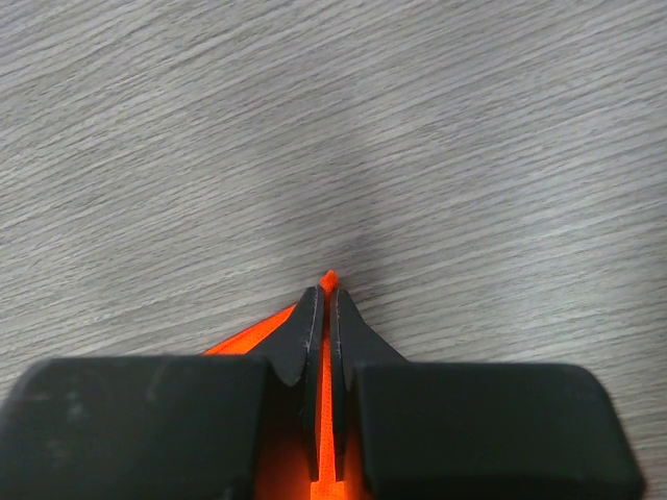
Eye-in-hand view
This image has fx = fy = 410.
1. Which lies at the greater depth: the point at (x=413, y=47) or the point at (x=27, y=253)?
the point at (x=27, y=253)
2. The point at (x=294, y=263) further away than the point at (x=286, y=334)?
yes
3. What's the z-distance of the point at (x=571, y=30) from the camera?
about 12.7 cm
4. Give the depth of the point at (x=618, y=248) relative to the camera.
about 13.2 cm
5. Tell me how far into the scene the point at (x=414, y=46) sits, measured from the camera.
about 13.6 cm
